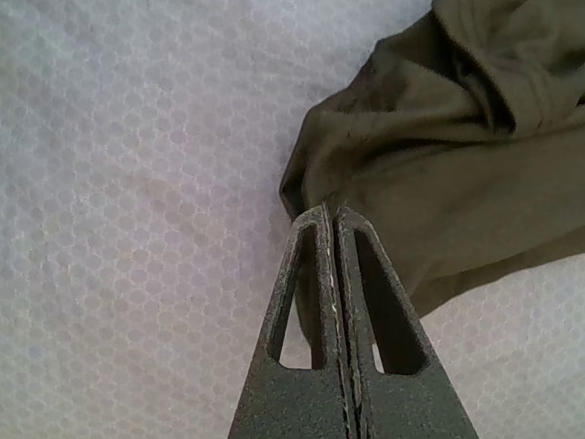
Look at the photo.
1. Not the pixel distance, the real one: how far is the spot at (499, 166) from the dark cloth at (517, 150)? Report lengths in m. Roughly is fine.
0.01 m
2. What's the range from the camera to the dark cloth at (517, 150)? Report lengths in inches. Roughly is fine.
Roughly 8 in from the viewpoint.
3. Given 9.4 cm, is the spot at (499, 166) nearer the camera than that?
nope
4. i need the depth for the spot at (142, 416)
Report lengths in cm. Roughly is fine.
The spot at (142, 416) sits about 22 cm away.
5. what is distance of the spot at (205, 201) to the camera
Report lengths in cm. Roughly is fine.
21 cm or so.
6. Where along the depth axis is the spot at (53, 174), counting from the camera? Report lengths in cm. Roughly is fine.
It's about 21 cm away.
